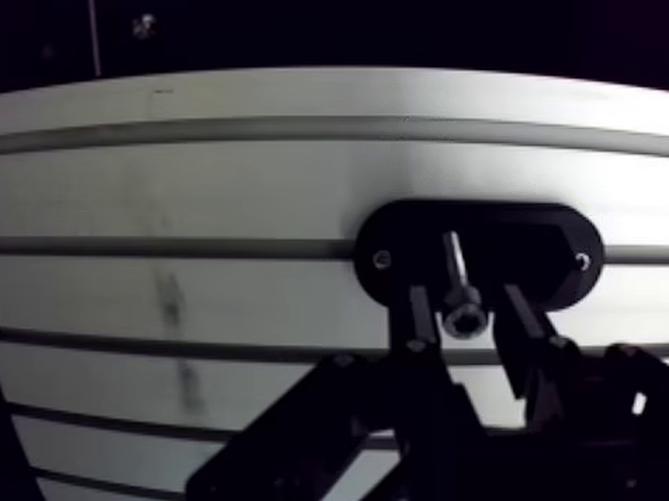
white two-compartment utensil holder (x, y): no white two-compartment utensil holder in view
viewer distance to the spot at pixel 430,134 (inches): 8
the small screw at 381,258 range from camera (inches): 8
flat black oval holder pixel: 534,240
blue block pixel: not in view
